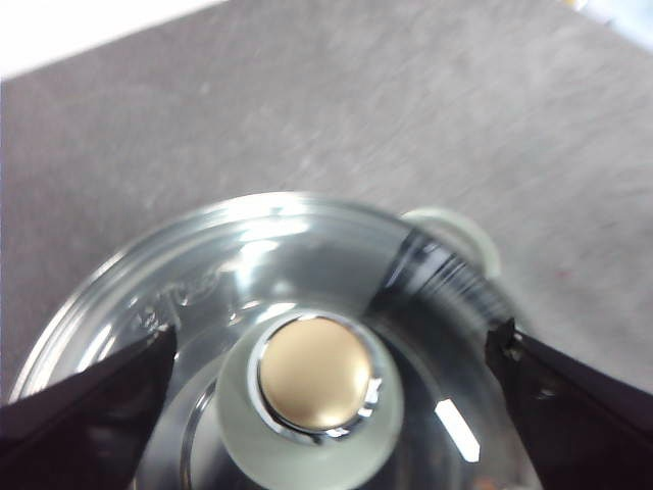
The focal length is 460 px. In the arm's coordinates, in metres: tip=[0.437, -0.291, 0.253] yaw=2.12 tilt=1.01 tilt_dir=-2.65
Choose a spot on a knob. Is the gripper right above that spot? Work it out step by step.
Knob: pixel (313, 376)
Spot straight below the gripper: (324, 382)
Error right in the image ≈ -0.004 m
Error up in the image ≈ 0.003 m
Image right, in the arm's axes = (cos(yaw), sin(yaw)) = (cos(2.12), sin(2.12)) = (-0.522, 0.853)
Image up, in the arm's axes = (-sin(yaw), cos(yaw)) = (-0.853, -0.522)
Move = error right × image right + error up × image up = -0.004 × (-0.522, 0.853) + 0.003 × (-0.853, -0.522) = (0.000, -0.005) m
New position = tip + move = (0.437, -0.291) + (0.000, -0.005) = (0.437, -0.296) m
Distance to move = √(0.000² + (-0.005)²) = 0.005 m
Lined up (within 0.02 m)? 0.005 < 0.02, so yes
